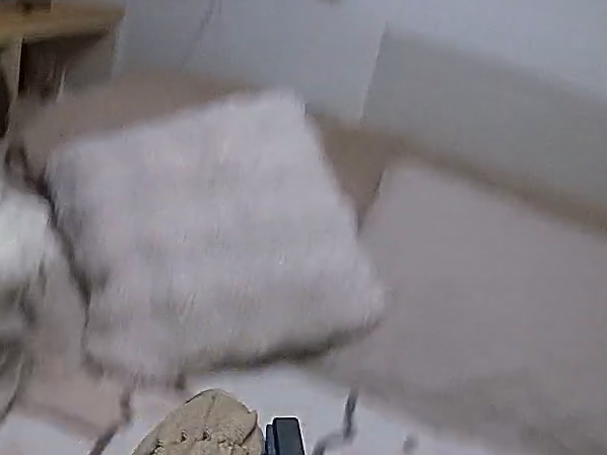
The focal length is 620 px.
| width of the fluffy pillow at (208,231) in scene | 349 mm |
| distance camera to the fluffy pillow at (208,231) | 727 mm |
